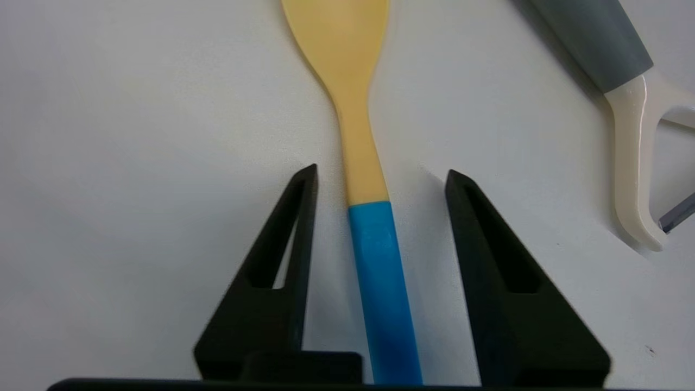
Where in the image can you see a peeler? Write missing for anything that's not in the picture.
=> (624, 108)
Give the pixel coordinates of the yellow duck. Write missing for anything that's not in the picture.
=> missing
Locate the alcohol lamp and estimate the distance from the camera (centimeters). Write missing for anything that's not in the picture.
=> missing
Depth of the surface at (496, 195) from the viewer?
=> 14.5 centimeters
